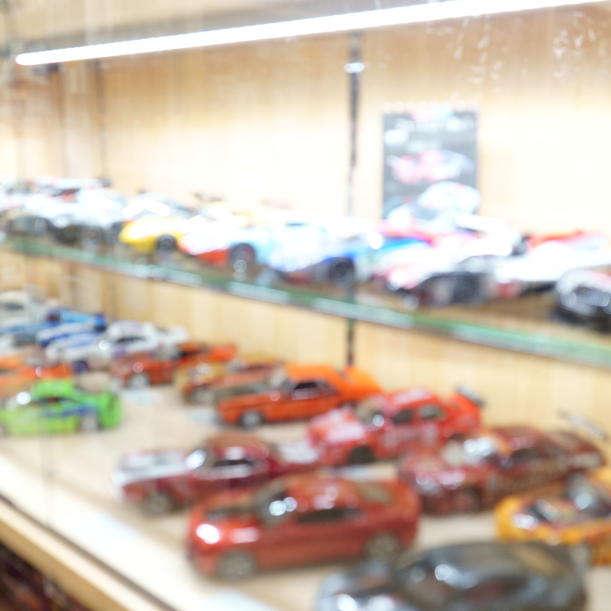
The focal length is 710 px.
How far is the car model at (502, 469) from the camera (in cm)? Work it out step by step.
Edge pixels: (417, 491), (586, 439)
True size ≈ 23.6 cm
Apparent size = √((586 − 417)² + (491 − 439)²) = 177 px
Distance from the camera = focal length × true size / apparent size = 710 × 23.6 / 177 = 94.7 cm
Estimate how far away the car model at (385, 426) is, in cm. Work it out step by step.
Edge pixels: (307, 438), (484, 402)
True size ≈ 27.2 cm
Apparent size = √((484 − 307)² + (438 − 402)²) = 181 px
Distance from the camera = focal length × true size / apparent size = 710 × 27.2 / 181 = 106.7 cm
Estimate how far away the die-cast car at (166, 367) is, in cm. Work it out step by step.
Edge pixels: (112, 375), (236, 346)
True size ≈ 24.6 cm
Apparent size = √((236 − 112)² + (375 − 346)²) = 127 px
Distance from the camera = focal length × true size / apparent size = 710 × 24.6 / 127 = 137.5 cm
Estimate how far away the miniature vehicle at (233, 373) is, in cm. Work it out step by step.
Edge pixels: (174, 378), (282, 363)
True size ≈ 19.9 cm
Apparent size = √((282 − 174)² + (378 − 363)²) = 109 px
Distance from the camera = focal length × true size / apparent size = 710 × 19.9 / 109 = 129.6 cm
